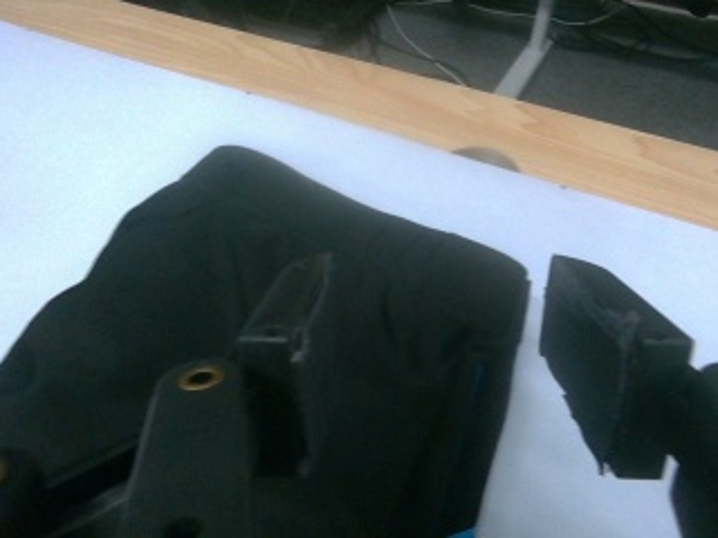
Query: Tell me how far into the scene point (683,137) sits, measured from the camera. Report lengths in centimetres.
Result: Roughly 121.3 centimetres.
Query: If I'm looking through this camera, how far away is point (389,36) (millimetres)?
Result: Roughly 1570 millimetres.
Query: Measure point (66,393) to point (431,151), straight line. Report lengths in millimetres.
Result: Roughly 206 millimetres.
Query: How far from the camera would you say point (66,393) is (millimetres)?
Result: Estimated at 183 millimetres.
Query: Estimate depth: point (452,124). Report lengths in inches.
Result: Somewhere near 12.7 inches.
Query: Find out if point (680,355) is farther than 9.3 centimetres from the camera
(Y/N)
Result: N
